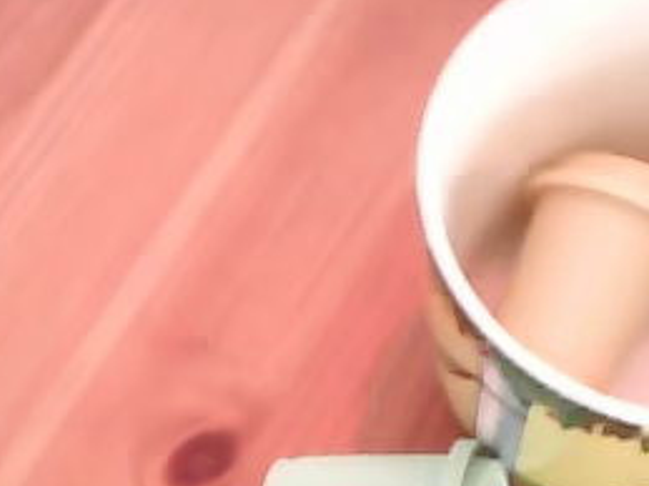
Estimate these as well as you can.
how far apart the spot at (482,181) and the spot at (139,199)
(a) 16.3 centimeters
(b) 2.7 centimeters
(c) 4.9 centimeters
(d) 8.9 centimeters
d

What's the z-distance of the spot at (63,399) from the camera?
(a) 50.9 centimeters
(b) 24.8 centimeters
b

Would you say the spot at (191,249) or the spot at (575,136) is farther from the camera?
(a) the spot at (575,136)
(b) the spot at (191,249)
b

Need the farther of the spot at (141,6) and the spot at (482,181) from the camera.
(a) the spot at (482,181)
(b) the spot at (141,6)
b

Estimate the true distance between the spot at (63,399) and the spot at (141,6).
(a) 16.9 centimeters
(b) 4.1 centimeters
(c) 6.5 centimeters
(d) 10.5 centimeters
d

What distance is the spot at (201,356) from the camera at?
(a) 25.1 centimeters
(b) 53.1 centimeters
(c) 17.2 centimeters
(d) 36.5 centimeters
a

